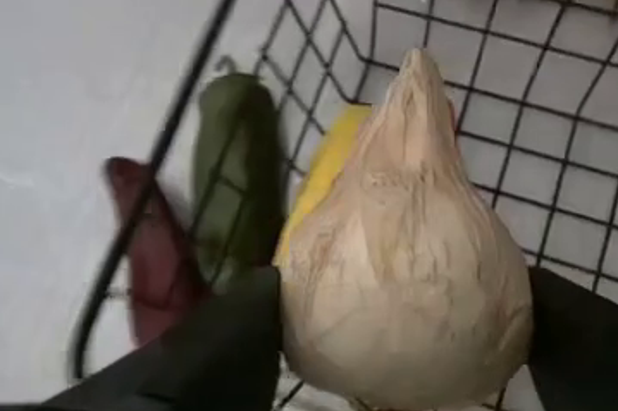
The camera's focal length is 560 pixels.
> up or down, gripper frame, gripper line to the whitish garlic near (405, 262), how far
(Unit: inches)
Up 0.7 in
